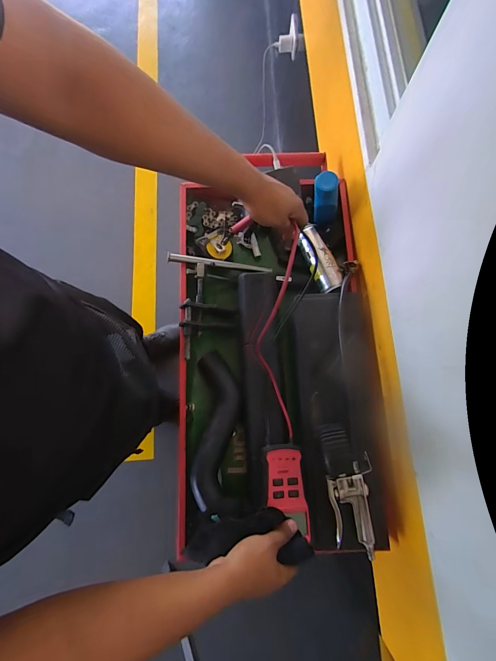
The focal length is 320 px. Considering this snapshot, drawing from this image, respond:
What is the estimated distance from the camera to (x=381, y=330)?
56.0 cm

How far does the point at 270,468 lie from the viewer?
1.673ft

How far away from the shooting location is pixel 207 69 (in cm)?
177.6

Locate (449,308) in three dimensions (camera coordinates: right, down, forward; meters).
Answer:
(0.375, -0.041, 0.601)

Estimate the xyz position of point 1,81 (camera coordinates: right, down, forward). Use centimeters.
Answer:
(-16.8, -17.0, 22.1)

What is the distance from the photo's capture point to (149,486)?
1.028 m

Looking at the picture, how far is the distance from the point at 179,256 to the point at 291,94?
137.1cm

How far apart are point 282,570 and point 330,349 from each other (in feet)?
1.124

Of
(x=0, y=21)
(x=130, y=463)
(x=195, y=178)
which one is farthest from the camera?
(x=130, y=463)

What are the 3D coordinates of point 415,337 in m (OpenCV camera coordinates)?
(0.324, 0.015, 0.627)

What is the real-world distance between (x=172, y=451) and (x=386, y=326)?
33.59 inches

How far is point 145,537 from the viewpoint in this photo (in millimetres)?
882

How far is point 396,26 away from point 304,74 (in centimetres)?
109.5

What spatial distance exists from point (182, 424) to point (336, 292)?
37.2 cm

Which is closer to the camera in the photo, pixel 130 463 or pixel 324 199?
pixel 324 199

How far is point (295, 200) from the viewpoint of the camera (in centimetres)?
48.0

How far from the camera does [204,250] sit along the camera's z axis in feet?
2.127

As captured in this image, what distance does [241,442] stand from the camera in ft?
2.030

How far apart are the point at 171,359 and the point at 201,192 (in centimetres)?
74.8

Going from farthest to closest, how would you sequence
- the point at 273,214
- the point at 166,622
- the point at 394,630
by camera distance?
1. the point at 394,630
2. the point at 273,214
3. the point at 166,622

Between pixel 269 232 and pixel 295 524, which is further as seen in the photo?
pixel 269 232

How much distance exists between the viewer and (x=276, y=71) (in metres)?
1.461
